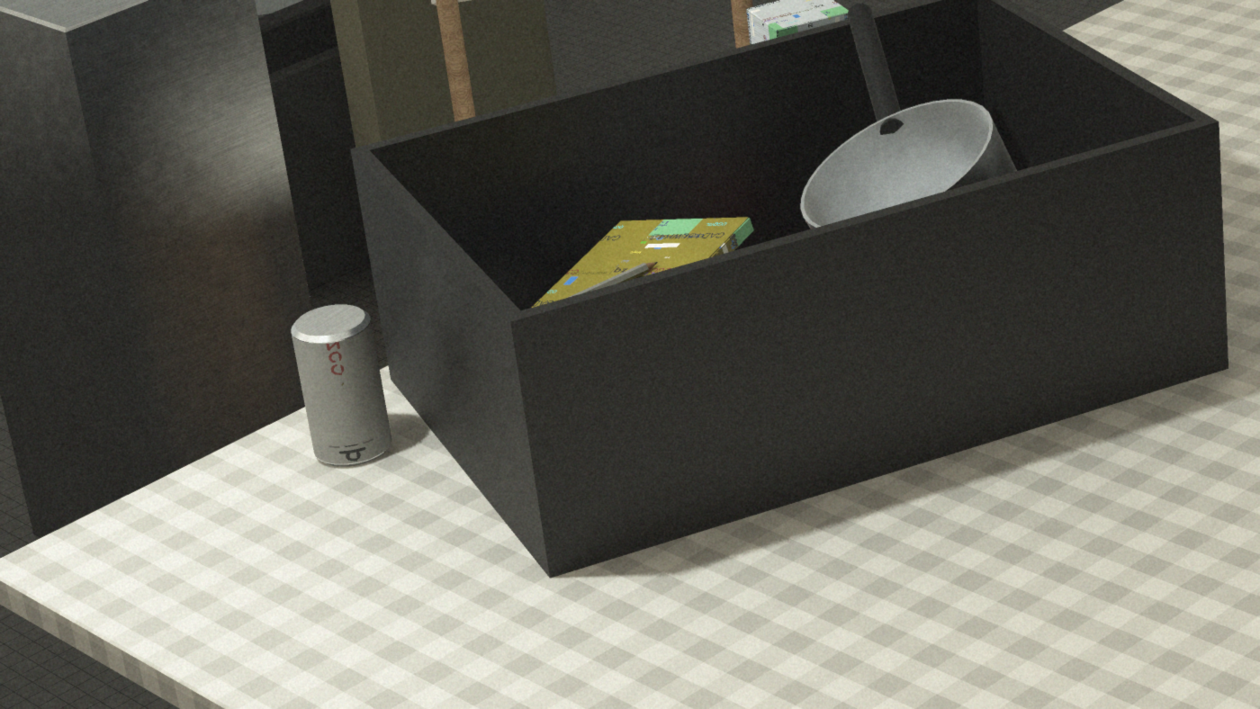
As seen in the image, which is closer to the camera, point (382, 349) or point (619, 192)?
point (619, 192)

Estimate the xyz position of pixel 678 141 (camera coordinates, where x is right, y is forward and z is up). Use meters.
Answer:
(0.042, 2.707, 0.187)

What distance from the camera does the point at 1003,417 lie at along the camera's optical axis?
2467 millimetres

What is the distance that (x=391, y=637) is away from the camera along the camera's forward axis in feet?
7.592

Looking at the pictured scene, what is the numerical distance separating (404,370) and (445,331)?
18.5 centimetres

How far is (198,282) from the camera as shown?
3849 millimetres

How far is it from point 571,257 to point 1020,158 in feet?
1.364

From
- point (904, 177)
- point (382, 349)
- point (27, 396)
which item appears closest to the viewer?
point (904, 177)

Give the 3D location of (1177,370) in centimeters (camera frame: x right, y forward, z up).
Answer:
(44.6, 251.5, -1.3)

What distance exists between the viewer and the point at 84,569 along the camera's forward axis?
8.085 ft

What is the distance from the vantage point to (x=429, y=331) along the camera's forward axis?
8.254ft

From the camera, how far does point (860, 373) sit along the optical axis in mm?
2400

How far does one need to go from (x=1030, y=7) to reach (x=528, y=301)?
304.6 cm

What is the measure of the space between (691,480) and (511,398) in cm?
16.0

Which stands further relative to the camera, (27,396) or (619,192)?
(27,396)

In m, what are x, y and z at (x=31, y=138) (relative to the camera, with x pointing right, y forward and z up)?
(-0.734, 3.789, 0.266)

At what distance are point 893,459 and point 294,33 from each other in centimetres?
247.5

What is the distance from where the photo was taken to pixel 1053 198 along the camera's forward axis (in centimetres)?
240.6

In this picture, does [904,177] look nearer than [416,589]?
No

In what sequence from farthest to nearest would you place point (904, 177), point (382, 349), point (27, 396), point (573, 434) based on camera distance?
1. point (382, 349)
2. point (27, 396)
3. point (904, 177)
4. point (573, 434)

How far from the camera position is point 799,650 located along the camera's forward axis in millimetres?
2228

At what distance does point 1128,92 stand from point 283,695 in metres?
0.858

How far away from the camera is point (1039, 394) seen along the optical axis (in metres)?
2.472
